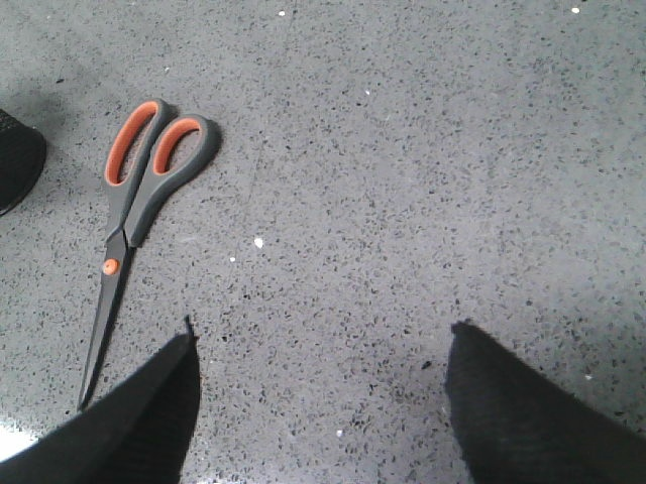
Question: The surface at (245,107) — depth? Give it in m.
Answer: 0.326

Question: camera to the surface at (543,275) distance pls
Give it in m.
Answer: 0.223

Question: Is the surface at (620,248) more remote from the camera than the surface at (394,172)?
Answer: No

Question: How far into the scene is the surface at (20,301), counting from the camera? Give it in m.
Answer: 0.320

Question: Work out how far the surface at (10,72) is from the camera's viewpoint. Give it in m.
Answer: 0.434

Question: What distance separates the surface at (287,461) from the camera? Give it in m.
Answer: 0.227

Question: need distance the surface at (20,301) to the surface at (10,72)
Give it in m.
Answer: 0.230

